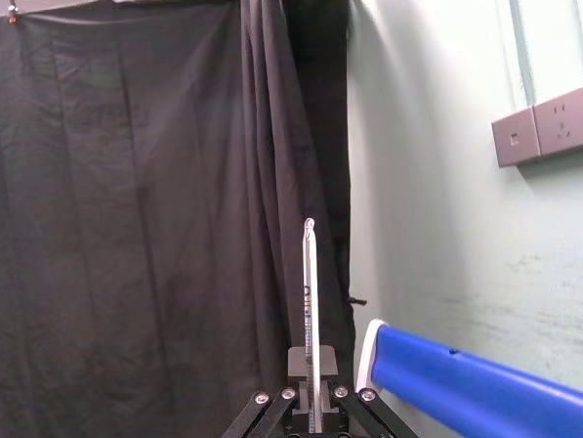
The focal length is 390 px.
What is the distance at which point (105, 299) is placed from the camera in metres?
1.098

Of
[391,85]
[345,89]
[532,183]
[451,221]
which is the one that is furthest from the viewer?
[345,89]

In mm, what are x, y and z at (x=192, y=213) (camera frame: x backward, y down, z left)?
(-1138, -16, 293)

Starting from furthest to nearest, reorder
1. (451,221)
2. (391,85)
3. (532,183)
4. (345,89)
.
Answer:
(345,89)
(391,85)
(451,221)
(532,183)

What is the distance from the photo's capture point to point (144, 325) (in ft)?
3.616

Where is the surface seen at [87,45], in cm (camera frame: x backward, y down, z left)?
(-114.1, -52.2, 61.4)

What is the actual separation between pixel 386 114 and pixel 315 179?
351mm

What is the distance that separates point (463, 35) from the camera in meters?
0.816

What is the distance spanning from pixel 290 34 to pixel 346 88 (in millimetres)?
237

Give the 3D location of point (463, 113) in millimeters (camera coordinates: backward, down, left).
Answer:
(-838, -229, -375)

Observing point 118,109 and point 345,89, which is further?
point 345,89

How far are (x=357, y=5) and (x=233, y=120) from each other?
21.32 inches

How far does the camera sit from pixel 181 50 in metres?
1.168

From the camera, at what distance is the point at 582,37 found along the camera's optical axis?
0.593 m

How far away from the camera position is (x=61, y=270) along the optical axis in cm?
109.5

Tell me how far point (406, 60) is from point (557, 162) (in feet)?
1.649

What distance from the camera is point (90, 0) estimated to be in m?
1.160

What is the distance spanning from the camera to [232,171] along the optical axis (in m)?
1.135

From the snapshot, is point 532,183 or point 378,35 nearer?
point 532,183

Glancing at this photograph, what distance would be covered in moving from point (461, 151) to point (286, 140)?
39.4 cm

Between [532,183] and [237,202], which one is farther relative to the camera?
[237,202]

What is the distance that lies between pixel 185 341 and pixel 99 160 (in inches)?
23.09

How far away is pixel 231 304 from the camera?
3.582 ft
